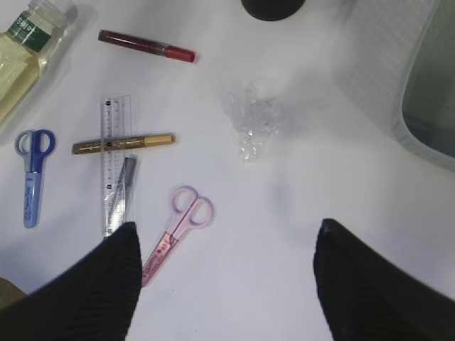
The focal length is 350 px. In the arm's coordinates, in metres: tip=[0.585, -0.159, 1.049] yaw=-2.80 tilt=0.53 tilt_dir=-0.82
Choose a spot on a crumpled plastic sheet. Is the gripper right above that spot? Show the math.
Crumpled plastic sheet: pixel (253, 122)
Where the gripper would land: (277, 193)
Gap right in the image ~ -0.026 m
Gap up in the image ~ 0.080 m
Image right, in the arm's axes = (cos(yaw), sin(yaw)) = (cos(-2.80), sin(-2.80)) = (-0.942, -0.335)
Image up, in the arm's axes = (-sin(yaw), cos(yaw)) = (0.335, -0.942)
Move = gap right * image right + gap up * image up = -0.026 * (-0.942, -0.335) + 0.080 * (0.335, -0.942) = (0.051, -0.067) m
Goal = tip + move = (0.585, -0.159) + (0.051, -0.067) = (0.636, -0.226) m
Distance to move = sqrt(0.051**2 + (-0.067)**2) = 0.084 m
Lined up (within 0.02 m)? 0.084 >= 0.02, so no
